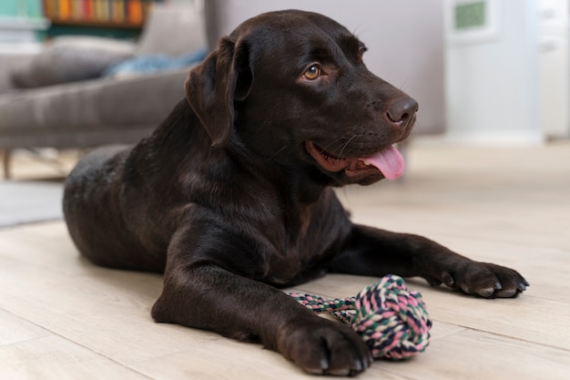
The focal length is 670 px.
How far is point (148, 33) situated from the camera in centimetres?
587

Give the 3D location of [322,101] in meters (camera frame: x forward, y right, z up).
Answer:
(1.39, 0.08, 0.18)

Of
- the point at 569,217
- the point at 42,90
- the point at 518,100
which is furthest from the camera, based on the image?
the point at 518,100

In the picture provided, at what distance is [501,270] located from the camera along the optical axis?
1.44 meters

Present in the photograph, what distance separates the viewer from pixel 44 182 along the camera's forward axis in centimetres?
486

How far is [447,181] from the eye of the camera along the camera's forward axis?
3947mm

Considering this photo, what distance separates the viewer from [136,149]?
69.2 inches

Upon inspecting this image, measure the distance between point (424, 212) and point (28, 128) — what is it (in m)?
3.10

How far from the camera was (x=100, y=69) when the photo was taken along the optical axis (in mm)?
4887

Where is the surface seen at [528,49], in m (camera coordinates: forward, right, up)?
(6.81, 2.49, 1.44)

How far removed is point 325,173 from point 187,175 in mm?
323

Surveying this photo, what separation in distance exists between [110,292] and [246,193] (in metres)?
0.46

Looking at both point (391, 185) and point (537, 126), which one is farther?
point (537, 126)

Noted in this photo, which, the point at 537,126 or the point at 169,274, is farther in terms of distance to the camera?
the point at 537,126

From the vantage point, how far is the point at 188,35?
5.57 metres

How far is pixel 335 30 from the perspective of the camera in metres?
1.48

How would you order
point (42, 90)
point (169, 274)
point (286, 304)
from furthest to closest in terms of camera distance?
1. point (42, 90)
2. point (169, 274)
3. point (286, 304)

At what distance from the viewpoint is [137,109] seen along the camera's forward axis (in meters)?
3.61

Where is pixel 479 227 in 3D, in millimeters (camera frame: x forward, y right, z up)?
(2377, 695, -133)

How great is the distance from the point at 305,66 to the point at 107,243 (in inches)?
32.4

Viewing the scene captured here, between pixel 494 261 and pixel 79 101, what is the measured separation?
9.92ft

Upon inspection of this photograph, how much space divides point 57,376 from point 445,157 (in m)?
5.25

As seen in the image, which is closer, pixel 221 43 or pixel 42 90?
pixel 221 43
